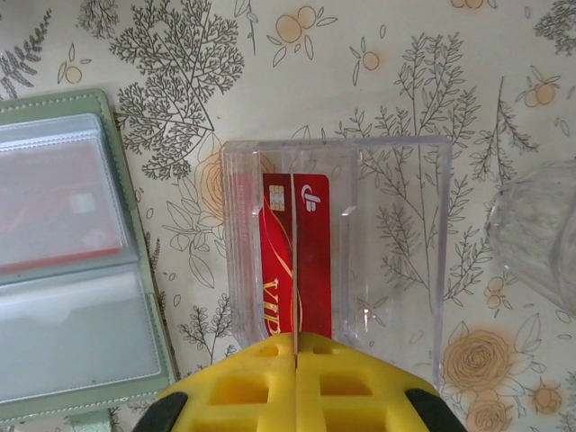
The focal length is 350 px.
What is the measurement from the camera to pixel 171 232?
0.178 m

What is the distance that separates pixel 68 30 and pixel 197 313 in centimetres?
14.8

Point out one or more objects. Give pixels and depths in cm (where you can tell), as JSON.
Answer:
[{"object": "edge-on credit card", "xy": [294, 234], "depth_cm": 13.9}, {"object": "clear tray", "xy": [396, 226]}]

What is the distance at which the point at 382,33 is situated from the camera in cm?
16.9

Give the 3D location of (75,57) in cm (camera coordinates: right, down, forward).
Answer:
(-9.9, -7.3, 16.0)

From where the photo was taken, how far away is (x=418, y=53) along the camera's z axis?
172 mm

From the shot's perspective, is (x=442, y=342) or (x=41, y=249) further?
(x=442, y=342)

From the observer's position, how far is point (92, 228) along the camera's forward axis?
162 mm

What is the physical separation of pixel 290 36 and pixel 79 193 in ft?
0.400

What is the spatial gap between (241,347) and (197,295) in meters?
0.038

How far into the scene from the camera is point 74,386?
181 millimetres

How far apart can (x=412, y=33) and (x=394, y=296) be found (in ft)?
0.445

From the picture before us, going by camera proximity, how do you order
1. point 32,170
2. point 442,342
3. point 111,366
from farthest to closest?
1. point 442,342
2. point 111,366
3. point 32,170

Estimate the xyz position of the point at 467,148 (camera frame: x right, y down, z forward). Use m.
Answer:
(0.092, -0.035, 0.182)

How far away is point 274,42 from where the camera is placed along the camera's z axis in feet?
0.543

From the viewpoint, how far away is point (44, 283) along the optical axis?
6.66 inches

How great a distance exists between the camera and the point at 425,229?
189 millimetres

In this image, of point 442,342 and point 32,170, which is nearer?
point 32,170
